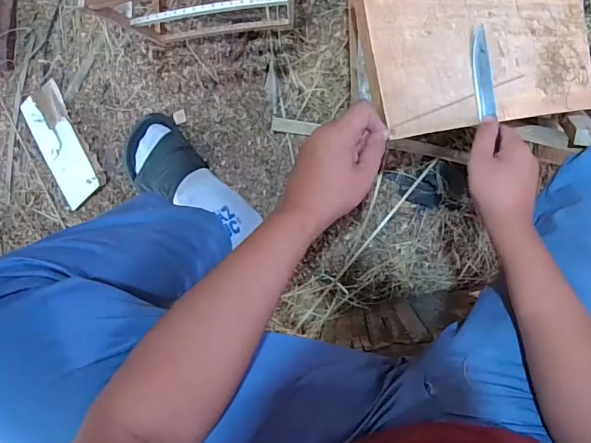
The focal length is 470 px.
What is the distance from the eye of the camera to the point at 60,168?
0.729 m

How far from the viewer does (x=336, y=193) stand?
42.6 cm

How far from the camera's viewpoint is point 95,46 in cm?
71.5

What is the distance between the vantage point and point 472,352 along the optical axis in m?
0.402

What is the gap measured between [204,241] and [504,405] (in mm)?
388

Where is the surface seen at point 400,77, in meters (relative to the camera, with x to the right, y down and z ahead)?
(0.104, -0.153, 0.464)

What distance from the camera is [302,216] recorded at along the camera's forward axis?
1.363ft

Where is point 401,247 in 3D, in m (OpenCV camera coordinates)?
(0.171, 0.042, 0.734)

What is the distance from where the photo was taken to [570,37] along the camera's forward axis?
468 millimetres

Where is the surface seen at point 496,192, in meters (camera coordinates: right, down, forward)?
(0.199, -0.032, 0.432)

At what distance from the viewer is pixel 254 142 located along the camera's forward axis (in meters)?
0.729

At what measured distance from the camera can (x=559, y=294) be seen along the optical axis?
37.0cm

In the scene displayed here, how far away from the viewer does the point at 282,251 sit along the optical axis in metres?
0.385

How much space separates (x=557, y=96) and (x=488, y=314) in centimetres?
28.1
